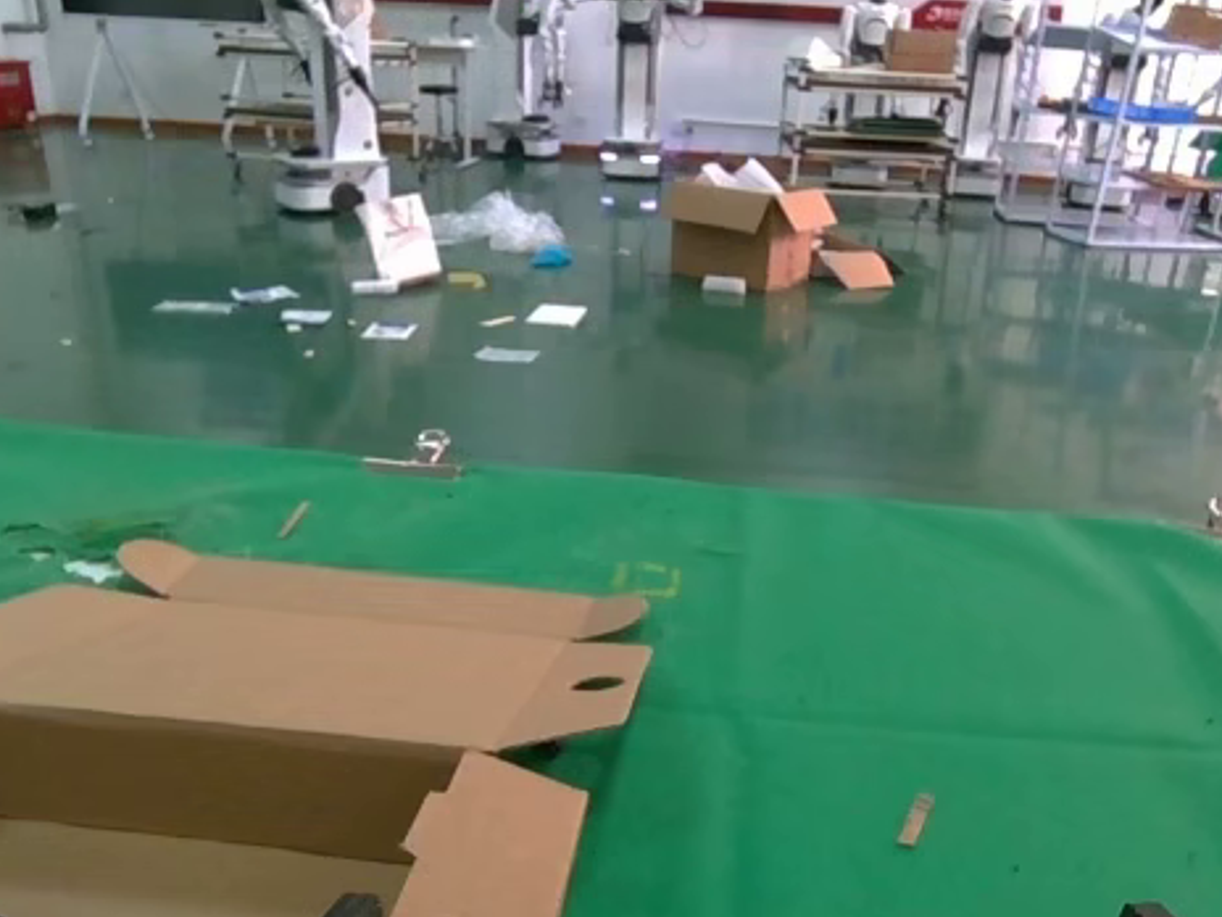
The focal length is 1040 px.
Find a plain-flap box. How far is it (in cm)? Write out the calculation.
Location: (754, 238)
Opposite edges: (673, 232), (812, 242)
Size in pixels = sqrt((812 - 673)^2 + (242 - 232)^2) = 139 px
Physical size ≈ 55.6 cm
Distance = focal length * physical size / size in pixels = 1040 * 55.6 / 139 = 416.0 cm
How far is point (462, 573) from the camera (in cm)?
62.6
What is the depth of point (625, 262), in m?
4.309
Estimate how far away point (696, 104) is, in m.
5.695
